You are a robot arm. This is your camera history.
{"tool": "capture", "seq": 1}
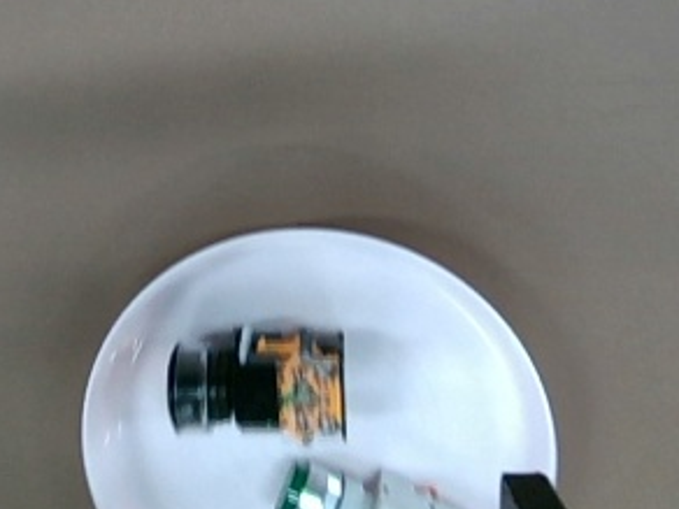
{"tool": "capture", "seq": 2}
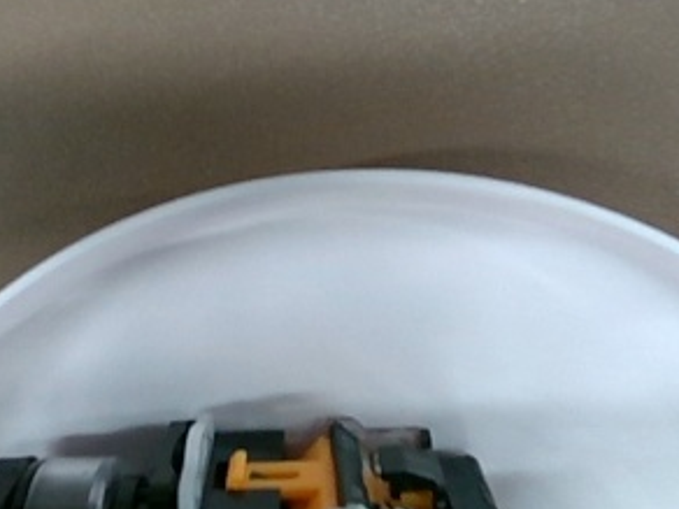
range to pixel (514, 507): 6.2 inches
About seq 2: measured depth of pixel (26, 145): 5.8 inches
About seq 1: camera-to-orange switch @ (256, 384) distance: 13.3 inches
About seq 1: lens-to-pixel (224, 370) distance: 13.5 inches
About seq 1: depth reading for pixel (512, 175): 13.3 inches
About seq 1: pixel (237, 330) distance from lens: 14.0 inches
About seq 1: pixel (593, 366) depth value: 14.2 inches
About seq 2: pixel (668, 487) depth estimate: 6.1 inches
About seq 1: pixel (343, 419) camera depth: 13.5 inches
